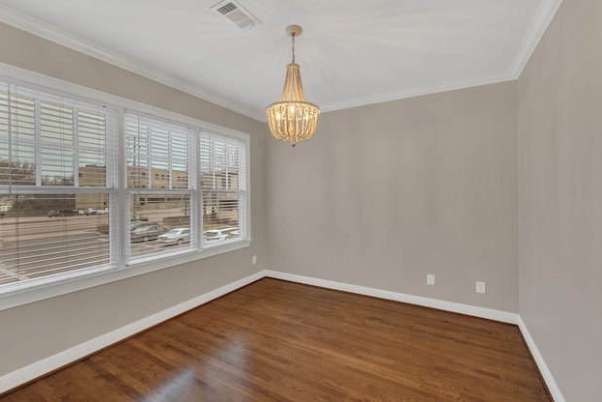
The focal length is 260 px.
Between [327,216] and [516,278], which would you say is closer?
[516,278]

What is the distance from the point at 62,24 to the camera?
2.06m

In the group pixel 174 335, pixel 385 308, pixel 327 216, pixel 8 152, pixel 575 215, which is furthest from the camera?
pixel 327 216

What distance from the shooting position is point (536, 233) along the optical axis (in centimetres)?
221

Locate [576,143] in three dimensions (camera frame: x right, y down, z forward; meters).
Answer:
(1.61, -0.34, 1.53)

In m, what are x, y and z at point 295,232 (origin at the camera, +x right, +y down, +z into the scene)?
(-0.09, 0.50, 4.23)

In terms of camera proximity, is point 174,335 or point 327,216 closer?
point 174,335

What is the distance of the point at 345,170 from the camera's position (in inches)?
149

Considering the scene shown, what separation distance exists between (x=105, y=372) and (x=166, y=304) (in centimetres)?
88

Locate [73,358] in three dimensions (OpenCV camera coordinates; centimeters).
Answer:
(-189, 131, 224)

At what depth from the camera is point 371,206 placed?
359cm

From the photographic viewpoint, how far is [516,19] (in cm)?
198

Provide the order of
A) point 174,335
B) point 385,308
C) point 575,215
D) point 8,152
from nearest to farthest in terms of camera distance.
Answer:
point 575,215
point 8,152
point 174,335
point 385,308

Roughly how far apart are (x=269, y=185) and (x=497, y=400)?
144 inches

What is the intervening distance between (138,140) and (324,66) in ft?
6.78

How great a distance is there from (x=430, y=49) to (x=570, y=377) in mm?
2607

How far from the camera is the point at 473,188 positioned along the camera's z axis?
2.98m

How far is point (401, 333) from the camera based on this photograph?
2.68m

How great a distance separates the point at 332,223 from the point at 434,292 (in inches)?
61.1

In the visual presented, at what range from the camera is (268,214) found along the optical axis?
4489mm

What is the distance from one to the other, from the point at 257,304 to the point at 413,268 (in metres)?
2.03

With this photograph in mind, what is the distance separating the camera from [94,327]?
2375mm

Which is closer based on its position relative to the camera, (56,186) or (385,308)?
(56,186)
